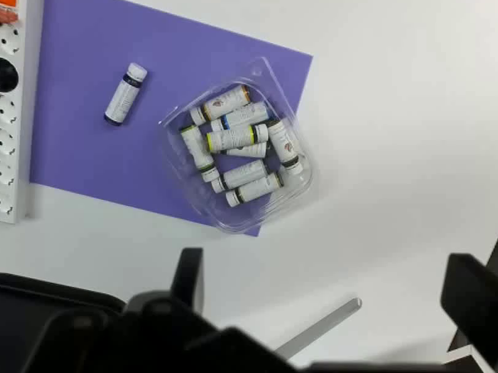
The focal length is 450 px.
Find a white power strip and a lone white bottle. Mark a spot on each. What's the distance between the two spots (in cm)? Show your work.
White power strip: pixel (10, 116), depth: about 55.3 cm
Lone white bottle: pixel (125, 95), depth: about 54.6 cm
Difference across the image: about 14.6 cm
Depth difference = 55.3 - 54.6 = 0.7 cm
Total distance = sqrt(difference across the image^2 + depth difference^2) = sqrt(14.6^2 + 0.7^2) = 14.6 cm
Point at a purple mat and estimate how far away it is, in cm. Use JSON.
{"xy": [100, 158], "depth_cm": 60.5}
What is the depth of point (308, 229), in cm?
65.6
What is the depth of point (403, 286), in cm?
70.2
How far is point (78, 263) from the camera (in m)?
0.674
